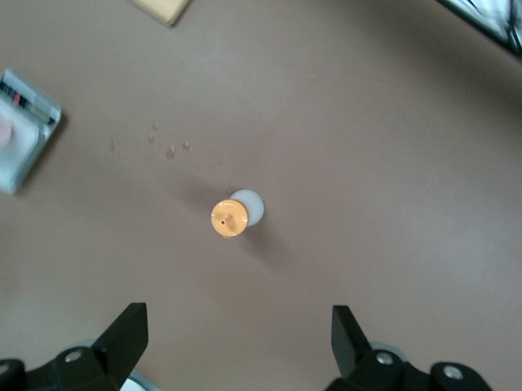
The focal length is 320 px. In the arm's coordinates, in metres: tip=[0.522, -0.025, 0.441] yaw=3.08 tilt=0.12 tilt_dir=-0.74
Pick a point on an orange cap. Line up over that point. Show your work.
Orange cap: pixel (229, 219)
Going straight down, the gripper lands at: (278, 219)
Offset right in the image ≈ -0.062 m
Offset up in the image ≈ 0.017 m
Image right, in the arm's axes = (cos(yaw), sin(yaw)) = (cos(3.08), sin(3.08)) = (-0.998, 0.062)
Image up, in the arm's axes = (-sin(yaw), cos(yaw)) = (-0.062, -0.998)
Move = offset right * image right + offset up * image up = -0.062 * (-0.998, 0.062) + 0.017 * (-0.062, -0.998) = (0.061, -0.021) m
New position = tip + move = (0.522, -0.025) + (0.061, -0.021) = (0.583, -0.046) m
Length of the move = sqrt(0.061^2 + (-0.021)^2) = 0.065 m
Lined up before the move (within 0.02 m)? 0.065 >= 0.02, so no
